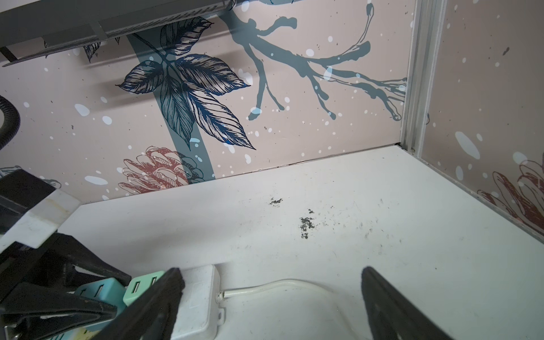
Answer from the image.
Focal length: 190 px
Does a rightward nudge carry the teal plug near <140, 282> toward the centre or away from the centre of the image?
Toward the centre

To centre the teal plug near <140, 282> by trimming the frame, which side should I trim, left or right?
Right

